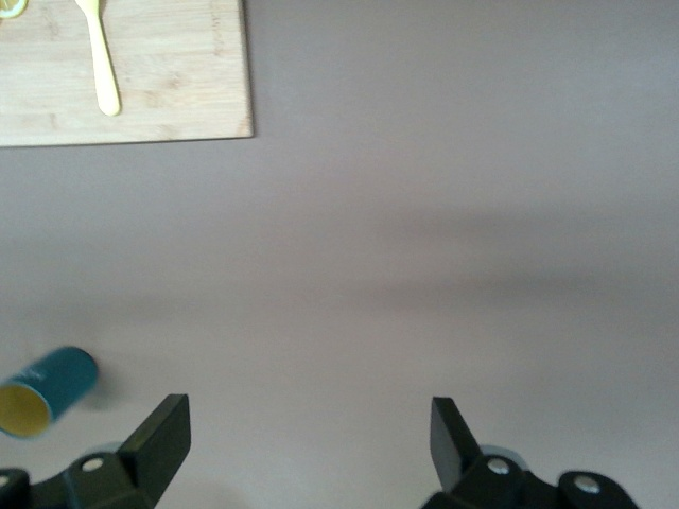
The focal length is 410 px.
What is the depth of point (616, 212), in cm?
49.1
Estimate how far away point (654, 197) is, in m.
0.485
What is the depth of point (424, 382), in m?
0.564
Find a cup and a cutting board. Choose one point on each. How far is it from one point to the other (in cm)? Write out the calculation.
Cup: pixel (36, 397), depth ≈ 53.9 cm
Cutting board: pixel (177, 52), depth ≈ 46.8 cm
Gap across the image ≈ 47.3 cm
Depth gap = 53.9 − 46.8 = 7.1 cm
Total distance = √(gap across the image² + depth gap²) = √(47.3² + 7.1²) = 47.8 cm
